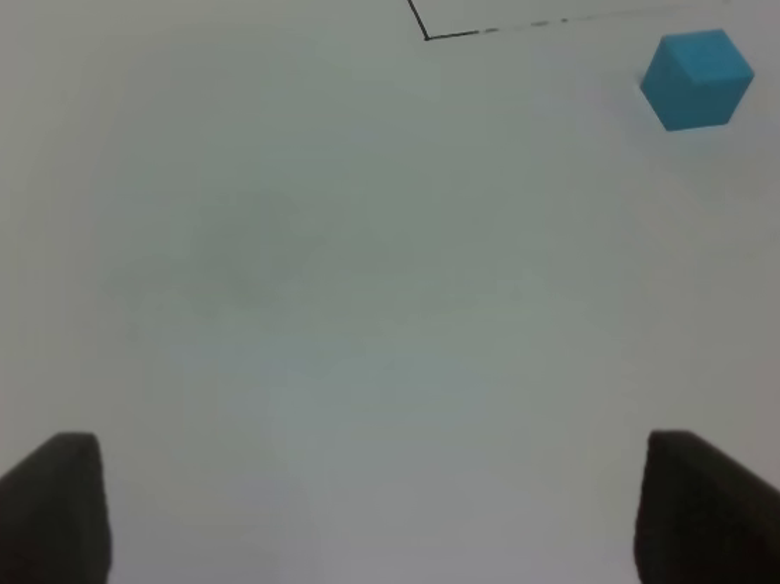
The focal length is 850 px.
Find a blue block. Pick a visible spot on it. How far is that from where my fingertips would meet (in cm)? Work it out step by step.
Where the fingertips would meet: at (381, 459), depth ≈ 12.4 cm
Blue block: at (696, 83), depth ≈ 46.2 cm
Ahead = object depth - fingertip depth = 46.2 - 12.4 = 33.8 cm
Right of the fingertips ≈ 17.8 cm
Down from the fingertips ≈ -12.0 cm
Distance = sqrt(ahead^2 + right^2 + down^2) = sqrt(33.8^2 + 17.8^2 + (-12.0)^2) = 40.0 cm
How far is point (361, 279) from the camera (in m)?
0.412
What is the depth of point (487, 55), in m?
0.523
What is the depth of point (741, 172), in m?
0.476
